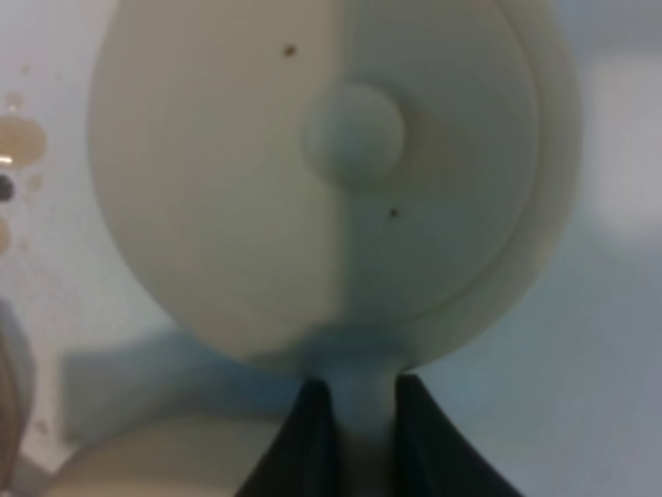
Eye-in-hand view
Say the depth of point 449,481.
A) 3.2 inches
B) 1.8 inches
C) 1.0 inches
A
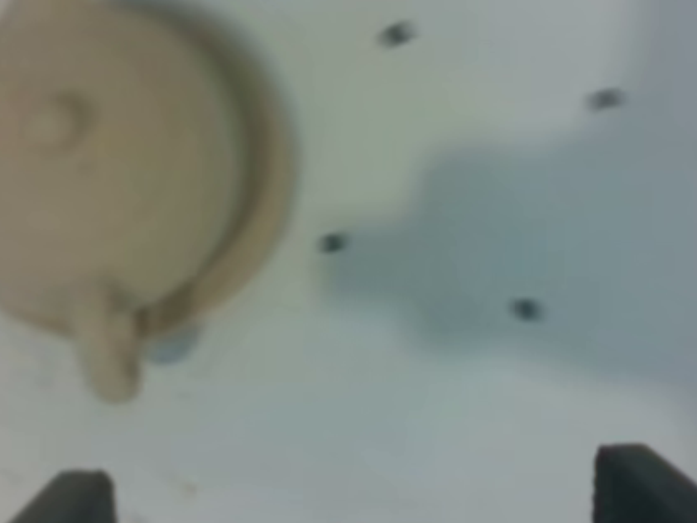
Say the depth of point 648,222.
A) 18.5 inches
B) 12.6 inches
B
